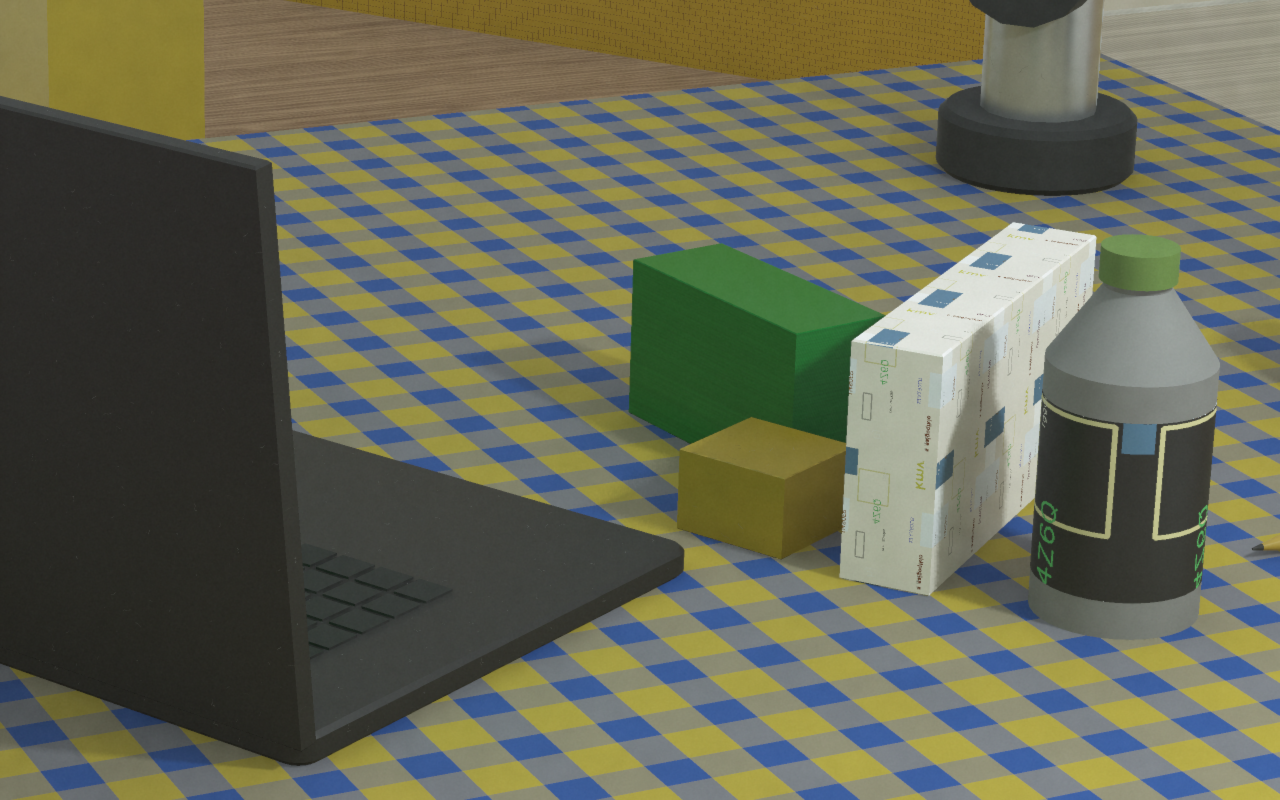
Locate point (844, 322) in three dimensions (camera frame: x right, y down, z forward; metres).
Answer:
(0.085, -0.032, 1.587)

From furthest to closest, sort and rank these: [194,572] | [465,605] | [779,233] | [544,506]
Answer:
[779,233] > [544,506] > [465,605] > [194,572]

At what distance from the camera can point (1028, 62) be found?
6.619 feet

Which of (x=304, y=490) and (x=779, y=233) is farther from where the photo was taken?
(x=779, y=233)

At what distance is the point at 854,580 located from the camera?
1507mm

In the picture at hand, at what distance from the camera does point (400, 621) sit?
1426 mm

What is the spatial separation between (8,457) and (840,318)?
1.274 feet

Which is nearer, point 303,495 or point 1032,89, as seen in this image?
point 303,495

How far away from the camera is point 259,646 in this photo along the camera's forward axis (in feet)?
4.324

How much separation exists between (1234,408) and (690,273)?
0.855 ft

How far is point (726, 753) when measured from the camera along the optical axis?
1.353 metres

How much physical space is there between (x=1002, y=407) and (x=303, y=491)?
0.931 feet

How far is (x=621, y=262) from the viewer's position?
6.200ft

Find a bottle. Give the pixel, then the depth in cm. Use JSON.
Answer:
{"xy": [1125, 454], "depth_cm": 143.6}

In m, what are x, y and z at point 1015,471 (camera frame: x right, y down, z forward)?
(0.154, 0.029, 1.568)

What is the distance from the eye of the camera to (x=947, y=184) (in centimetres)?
203.6

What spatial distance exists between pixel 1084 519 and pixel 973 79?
2.716 feet

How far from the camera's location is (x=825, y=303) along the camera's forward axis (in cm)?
161.0
